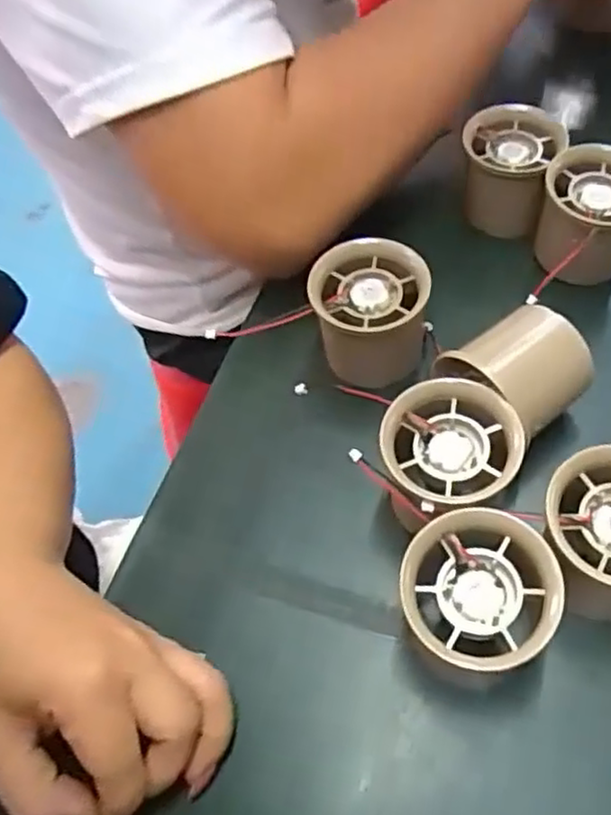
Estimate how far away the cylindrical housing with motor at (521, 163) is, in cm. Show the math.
Opposite edges: (513, 103), (513, 240)
Actual size ≈ 7.8 cm
Size in pixels = 240 - 103 = 137 px
Focal length ≈ 700 px
Distance from the camera = focal length * actual size / size in pixels = 700 * 7.8 / 137 = 39.9 cm
